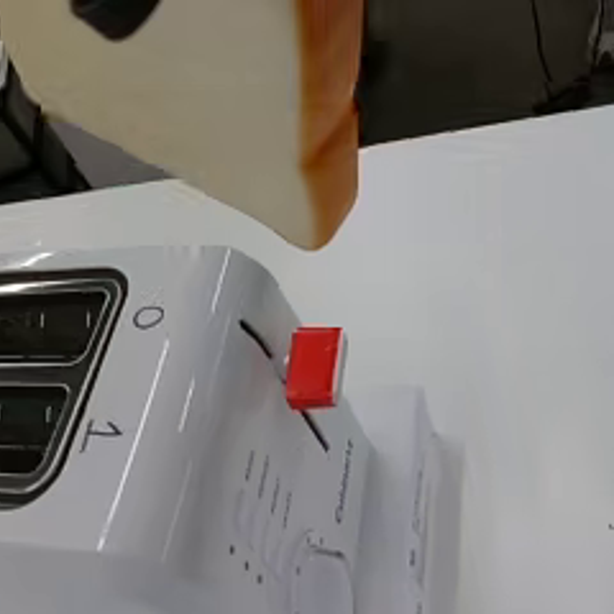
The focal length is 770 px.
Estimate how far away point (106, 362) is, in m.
0.297
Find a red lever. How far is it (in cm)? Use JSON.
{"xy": [313, 369], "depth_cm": 30.8}
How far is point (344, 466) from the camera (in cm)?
38.8
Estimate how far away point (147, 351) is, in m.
0.293
